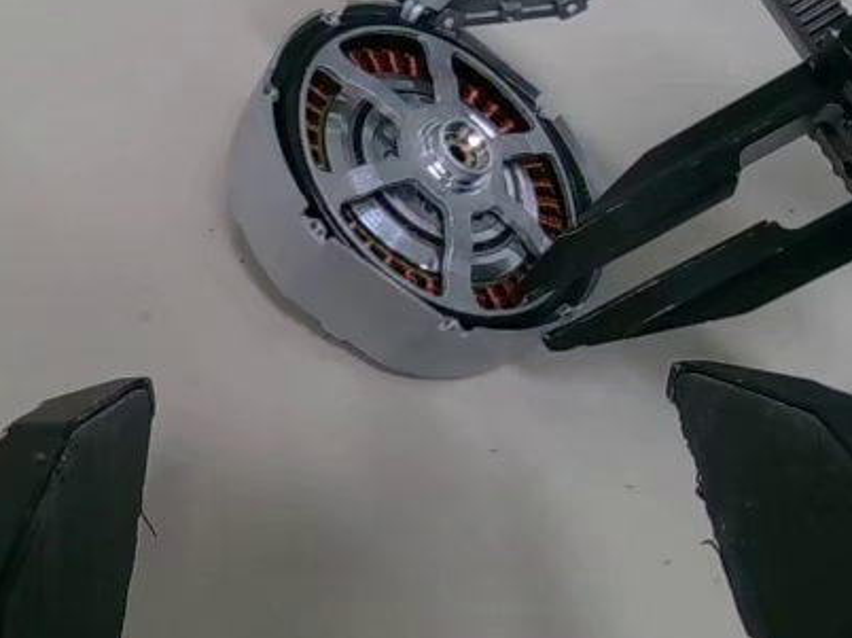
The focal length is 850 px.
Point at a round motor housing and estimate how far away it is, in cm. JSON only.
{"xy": [405, 179], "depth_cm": 18.0}
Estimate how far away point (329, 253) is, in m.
0.16
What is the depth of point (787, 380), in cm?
8.8
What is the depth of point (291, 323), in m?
0.18
